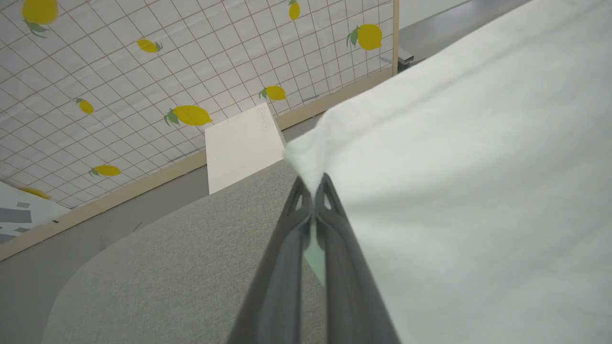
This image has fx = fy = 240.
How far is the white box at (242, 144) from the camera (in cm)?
69.6
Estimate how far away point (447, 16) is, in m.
1.056
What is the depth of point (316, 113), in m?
0.883
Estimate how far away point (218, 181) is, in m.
0.630
